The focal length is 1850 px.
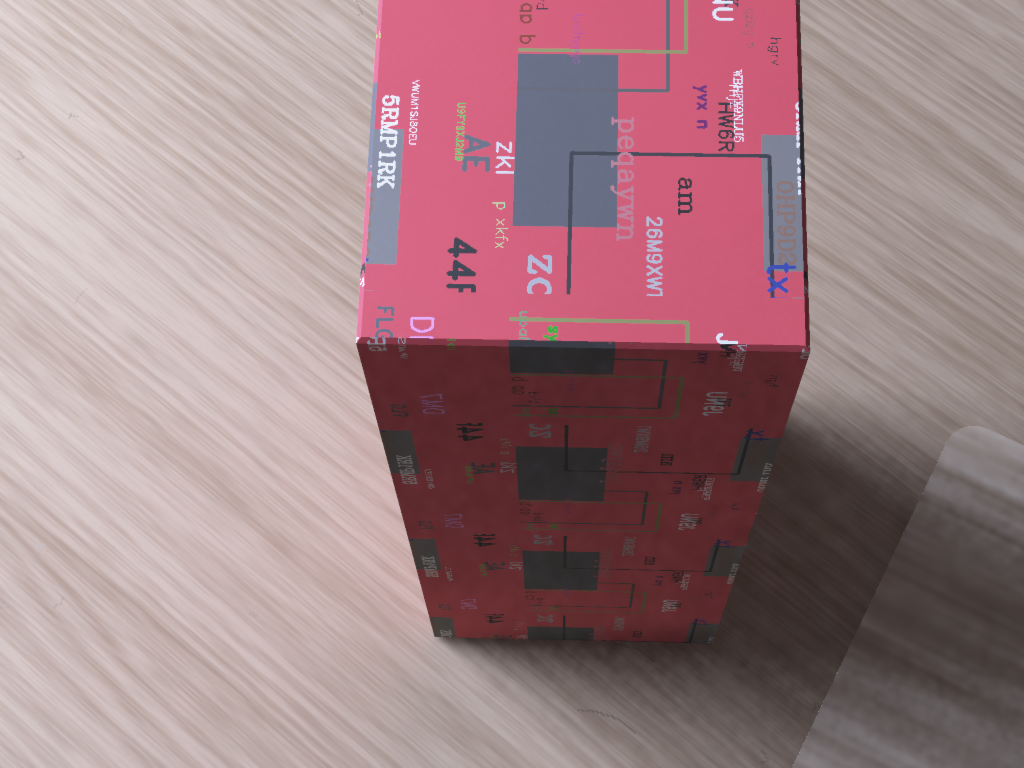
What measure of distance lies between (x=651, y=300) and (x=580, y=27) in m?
0.051

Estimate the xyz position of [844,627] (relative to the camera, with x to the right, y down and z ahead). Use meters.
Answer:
(0.084, 0.062, 0.469)

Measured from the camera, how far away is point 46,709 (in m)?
0.466

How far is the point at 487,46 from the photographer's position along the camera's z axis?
0.306 meters

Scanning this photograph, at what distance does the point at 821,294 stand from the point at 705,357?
22.1 centimetres

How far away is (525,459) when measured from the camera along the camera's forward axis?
13.29 inches

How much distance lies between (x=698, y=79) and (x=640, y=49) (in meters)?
0.011

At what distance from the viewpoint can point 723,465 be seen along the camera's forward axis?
1.107 feet

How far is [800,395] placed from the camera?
1.614 ft

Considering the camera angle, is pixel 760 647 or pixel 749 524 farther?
pixel 760 647

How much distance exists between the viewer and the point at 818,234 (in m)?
0.509

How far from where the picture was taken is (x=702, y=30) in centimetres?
30.6

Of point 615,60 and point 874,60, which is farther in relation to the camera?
point 874,60

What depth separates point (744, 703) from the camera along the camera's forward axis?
463mm

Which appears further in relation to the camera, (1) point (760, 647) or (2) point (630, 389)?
(1) point (760, 647)

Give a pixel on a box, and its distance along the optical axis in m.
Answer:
[583, 302], 0.289 m

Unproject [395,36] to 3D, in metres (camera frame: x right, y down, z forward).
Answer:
(-0.019, -0.058, 0.307)

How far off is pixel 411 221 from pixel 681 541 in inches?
4.66
